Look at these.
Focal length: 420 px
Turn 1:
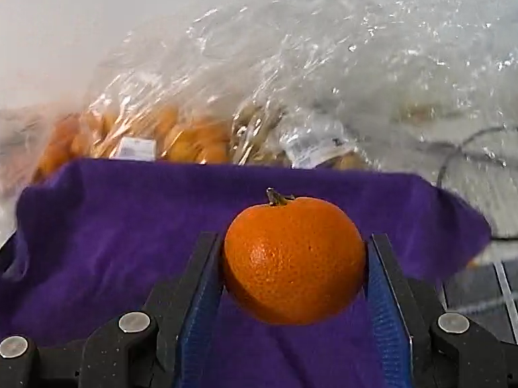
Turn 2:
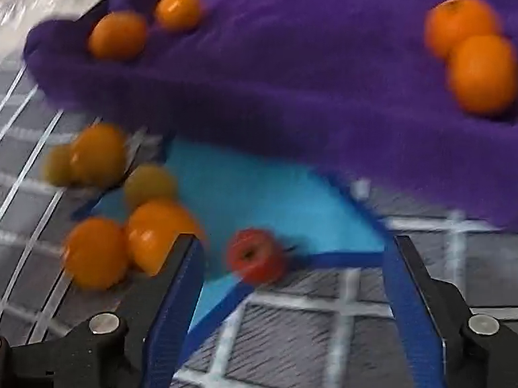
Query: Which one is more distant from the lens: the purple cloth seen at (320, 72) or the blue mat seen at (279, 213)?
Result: the purple cloth
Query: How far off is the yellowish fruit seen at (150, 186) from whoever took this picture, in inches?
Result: 7.0 in
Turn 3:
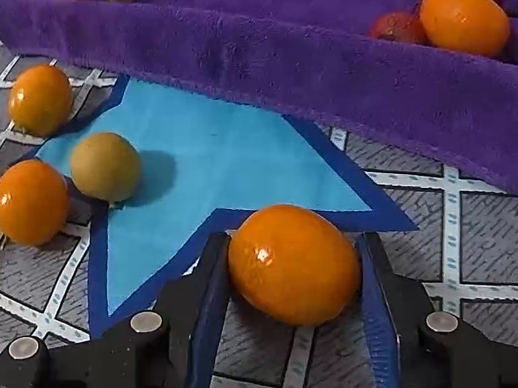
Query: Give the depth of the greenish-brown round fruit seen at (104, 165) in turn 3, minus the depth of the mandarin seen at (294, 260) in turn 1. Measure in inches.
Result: 1.5 in
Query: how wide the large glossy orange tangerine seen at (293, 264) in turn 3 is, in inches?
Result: 1.4 in
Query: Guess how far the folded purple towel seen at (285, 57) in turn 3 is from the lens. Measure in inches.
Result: 5.8 in
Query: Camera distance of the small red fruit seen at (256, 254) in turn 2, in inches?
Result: 5.9 in
